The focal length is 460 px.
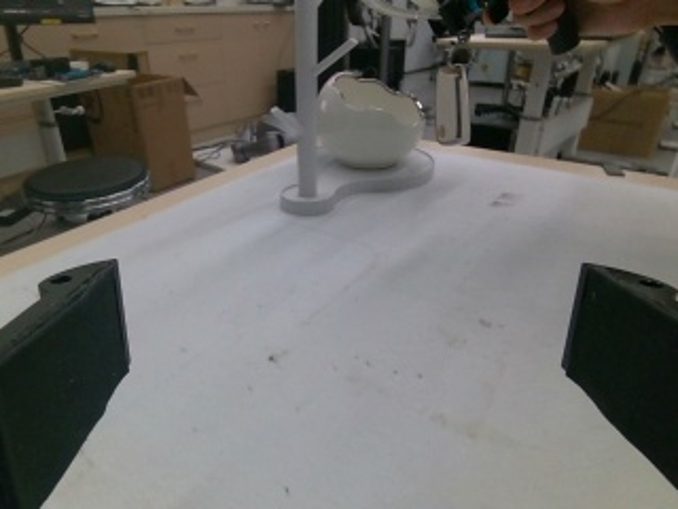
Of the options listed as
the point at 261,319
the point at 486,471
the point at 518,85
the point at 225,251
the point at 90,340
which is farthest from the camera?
the point at 518,85

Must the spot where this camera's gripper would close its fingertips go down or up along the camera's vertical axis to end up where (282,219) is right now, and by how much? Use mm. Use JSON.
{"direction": "up", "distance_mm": 43}

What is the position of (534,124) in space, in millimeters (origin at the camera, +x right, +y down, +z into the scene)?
(861, -577, 2109)

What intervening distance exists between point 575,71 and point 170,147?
234.3 cm

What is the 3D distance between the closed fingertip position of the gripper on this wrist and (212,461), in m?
0.15

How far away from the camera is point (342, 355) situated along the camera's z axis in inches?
11.25

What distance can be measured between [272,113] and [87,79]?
1473mm

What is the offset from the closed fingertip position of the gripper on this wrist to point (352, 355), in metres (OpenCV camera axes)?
(0.008, 0.055, 0.172)

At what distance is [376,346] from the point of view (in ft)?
0.96

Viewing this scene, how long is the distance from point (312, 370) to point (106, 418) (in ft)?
0.38

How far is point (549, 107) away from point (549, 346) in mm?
2323

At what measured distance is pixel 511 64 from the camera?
13.179ft

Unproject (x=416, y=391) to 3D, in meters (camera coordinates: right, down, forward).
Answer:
(0.043, 0.077, 0.262)

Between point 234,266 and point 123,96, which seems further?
point 123,96

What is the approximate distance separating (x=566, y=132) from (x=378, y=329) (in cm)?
253.7

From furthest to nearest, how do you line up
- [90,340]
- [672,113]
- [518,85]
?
[518,85]
[672,113]
[90,340]

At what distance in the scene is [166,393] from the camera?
251 mm

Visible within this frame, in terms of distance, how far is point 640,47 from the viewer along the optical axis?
3036mm

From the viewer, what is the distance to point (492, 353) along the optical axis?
29.3cm

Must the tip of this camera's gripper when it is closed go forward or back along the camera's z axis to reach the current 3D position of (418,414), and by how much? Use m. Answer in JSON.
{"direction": "forward", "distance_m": 0.133}

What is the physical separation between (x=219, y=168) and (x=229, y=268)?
7.500 feet

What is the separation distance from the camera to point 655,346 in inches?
2.87

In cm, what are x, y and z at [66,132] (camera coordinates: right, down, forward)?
(-126.9, -56.9, 203.2)

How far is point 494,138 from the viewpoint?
2154 millimetres

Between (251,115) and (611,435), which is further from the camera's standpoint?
(251,115)

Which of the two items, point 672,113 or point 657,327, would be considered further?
point 672,113

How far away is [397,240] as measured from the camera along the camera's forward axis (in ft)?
1.40
